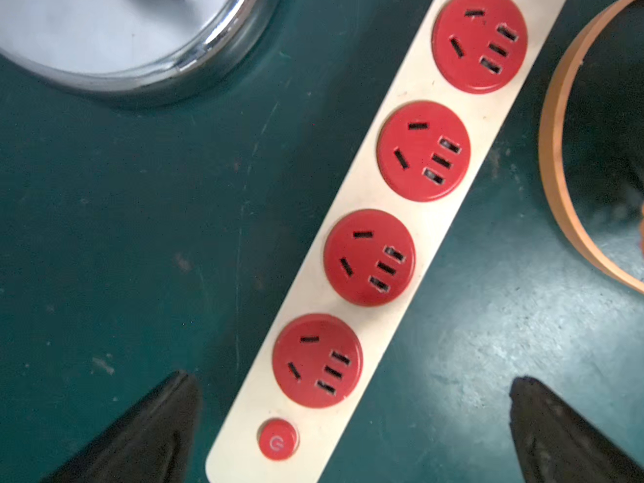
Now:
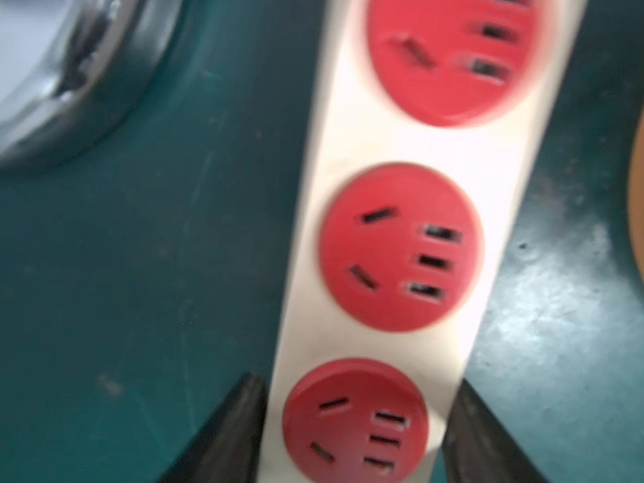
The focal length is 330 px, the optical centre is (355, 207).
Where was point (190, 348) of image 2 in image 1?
[244, 238]
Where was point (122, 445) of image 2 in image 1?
[181, 313]
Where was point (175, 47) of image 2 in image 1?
[261, 41]
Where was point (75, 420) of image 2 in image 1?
[151, 290]
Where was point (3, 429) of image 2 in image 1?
[95, 294]
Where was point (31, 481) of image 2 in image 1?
[106, 340]
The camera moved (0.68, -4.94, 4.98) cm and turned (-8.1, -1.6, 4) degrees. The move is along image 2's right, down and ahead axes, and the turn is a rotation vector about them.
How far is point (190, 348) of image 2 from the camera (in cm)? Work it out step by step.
Match in image 1: (244, 238)
Lens distortion: small, but non-square pixels can throw off triangulation
Depth ≈ 11.0 cm
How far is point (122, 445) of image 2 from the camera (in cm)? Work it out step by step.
Match in image 1: (181, 313)
Lens distortion: small, but non-square pixels can throw off triangulation
Depth ≈ 11.8 cm
